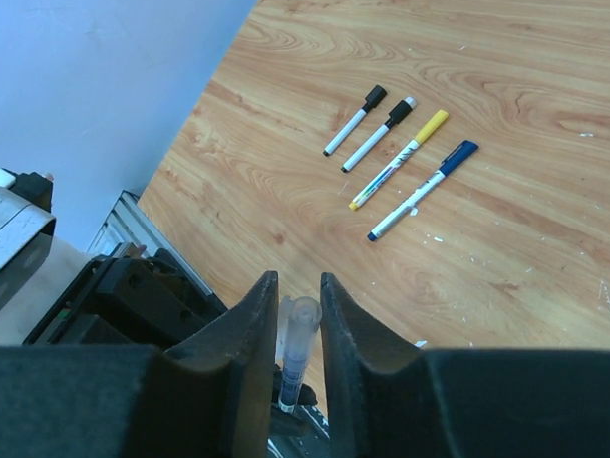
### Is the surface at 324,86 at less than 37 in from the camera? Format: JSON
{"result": true}

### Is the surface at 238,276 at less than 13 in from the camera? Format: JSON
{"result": false}

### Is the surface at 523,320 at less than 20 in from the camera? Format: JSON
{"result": true}

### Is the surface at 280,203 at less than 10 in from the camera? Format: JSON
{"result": false}

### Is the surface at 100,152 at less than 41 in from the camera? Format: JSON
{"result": true}

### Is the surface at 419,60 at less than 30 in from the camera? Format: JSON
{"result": true}

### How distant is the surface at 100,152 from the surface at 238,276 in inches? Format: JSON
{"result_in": 15.3}

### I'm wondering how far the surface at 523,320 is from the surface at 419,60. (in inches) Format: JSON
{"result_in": 12.1}

